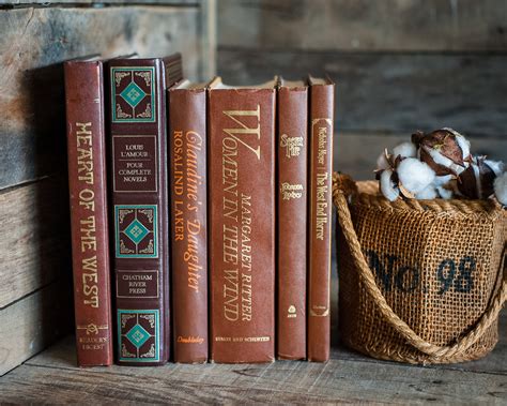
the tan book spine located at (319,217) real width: 1.5 centimeters.
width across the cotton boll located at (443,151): 4.7 centimeters.
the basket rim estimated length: 13.6 centimeters.
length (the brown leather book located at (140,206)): 23.6 centimeters.
